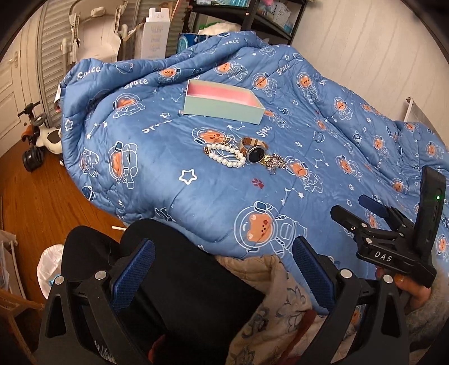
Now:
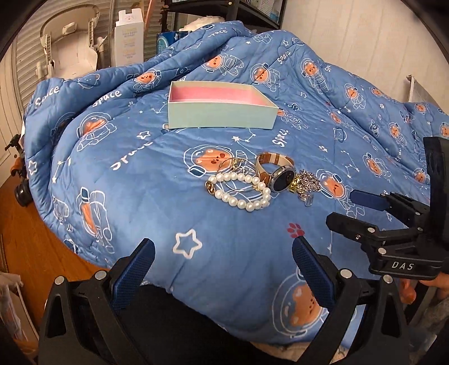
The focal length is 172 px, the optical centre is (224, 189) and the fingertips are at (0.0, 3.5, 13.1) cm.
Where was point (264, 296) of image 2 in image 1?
[229, 215]
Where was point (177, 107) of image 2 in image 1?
[191, 99]
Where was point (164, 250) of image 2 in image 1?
[173, 178]
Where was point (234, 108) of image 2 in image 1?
[233, 106]
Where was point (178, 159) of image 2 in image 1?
[188, 133]
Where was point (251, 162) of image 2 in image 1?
[236, 141]
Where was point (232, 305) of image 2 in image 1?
[209, 217]
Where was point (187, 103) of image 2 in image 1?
[199, 98]
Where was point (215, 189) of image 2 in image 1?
[210, 152]
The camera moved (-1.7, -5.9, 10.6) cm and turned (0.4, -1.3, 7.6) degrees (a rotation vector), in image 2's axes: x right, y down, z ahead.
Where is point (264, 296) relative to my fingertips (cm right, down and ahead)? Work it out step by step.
In image 1: (229, 215)
Lens distortion: too large to triangulate
Depth ≈ 12.6 cm
Right of the camera ≈ 3.5 cm
Down from the camera ≈ 9.3 cm
Offset = (right, down, depth) - fingertips = (3.5, 9.3, 12.6) - (0.0, 3.5, 13.1) = (3.5, 5.8, -0.5) cm
Between the fingers? no
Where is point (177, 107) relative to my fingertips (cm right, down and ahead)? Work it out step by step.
In image 1: (191, 99)
Lens distortion: too large to triangulate
Depth ≈ 24.5 cm
Right of the camera ≈ -7.5 cm
Down from the camera ≈ -13.0 cm
Offset = (right, down, depth) - fingertips = (-7.5, -13.0, 24.5) - (0.0, 3.5, 13.1) = (-7.5, -16.5, 11.4) cm
Between the fingers? no
